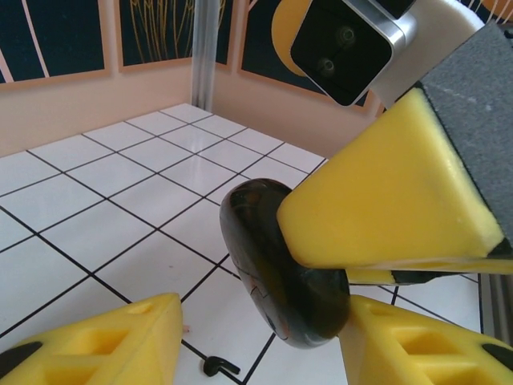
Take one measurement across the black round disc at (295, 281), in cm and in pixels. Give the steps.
Physical span ≈ 4.5 cm
Edges: (233, 188), (332, 337)
Span in pixels = sqrt((332 - 233)^2 + (337 - 188)^2) = 179 px
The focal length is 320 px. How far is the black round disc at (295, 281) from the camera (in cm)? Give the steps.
Depth = focal length * physical span / span in pixels = 320 * 4.5 / 179 = 8.0 cm
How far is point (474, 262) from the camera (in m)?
0.06
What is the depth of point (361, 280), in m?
0.12
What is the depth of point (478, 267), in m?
0.07
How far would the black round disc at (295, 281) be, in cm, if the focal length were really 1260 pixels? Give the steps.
Depth = focal length * physical span / span in pixels = 1260 * 4.5 / 179 = 31.7 cm
